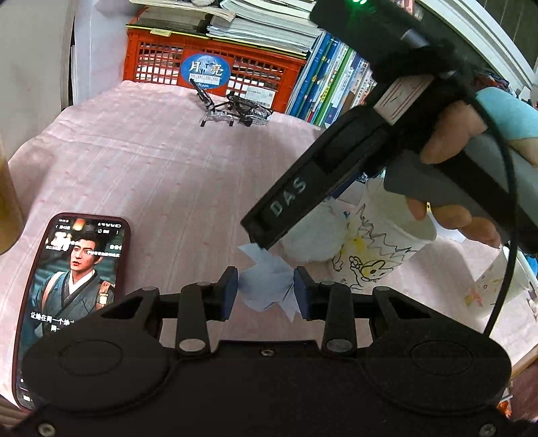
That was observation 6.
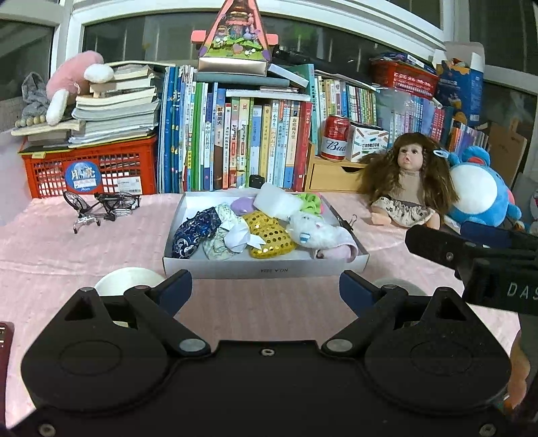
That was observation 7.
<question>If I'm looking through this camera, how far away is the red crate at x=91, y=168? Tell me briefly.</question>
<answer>47.1 centimetres.</answer>
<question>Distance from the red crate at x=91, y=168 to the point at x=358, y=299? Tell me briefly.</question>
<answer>Somewhere around 59.4 centimetres.</answer>
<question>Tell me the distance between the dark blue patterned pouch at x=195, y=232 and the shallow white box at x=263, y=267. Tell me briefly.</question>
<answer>Just about 10.3 centimetres.</answer>
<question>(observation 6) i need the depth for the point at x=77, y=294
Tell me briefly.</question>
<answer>It's about 12.9 centimetres away.</answer>
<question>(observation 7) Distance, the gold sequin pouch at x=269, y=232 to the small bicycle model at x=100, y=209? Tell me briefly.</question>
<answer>It's about 37.1 centimetres.</answer>
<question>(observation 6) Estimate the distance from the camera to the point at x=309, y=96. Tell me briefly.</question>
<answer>52.0 centimetres, roughly.</answer>
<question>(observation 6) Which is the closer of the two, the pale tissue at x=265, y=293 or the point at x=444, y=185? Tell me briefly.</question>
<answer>It's the point at x=444, y=185.</answer>
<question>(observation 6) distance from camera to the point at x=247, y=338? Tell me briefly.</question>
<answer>I'd estimate 16.2 centimetres.</answer>
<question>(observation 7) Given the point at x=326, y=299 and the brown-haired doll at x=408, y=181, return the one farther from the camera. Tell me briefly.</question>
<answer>Farther: the brown-haired doll at x=408, y=181</answer>
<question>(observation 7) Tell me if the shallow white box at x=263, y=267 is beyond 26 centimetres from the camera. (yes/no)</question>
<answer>Yes.</answer>
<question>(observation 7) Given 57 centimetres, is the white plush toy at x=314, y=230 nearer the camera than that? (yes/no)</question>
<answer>Yes.</answer>
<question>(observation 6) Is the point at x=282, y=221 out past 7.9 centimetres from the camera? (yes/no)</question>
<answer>Yes.</answer>
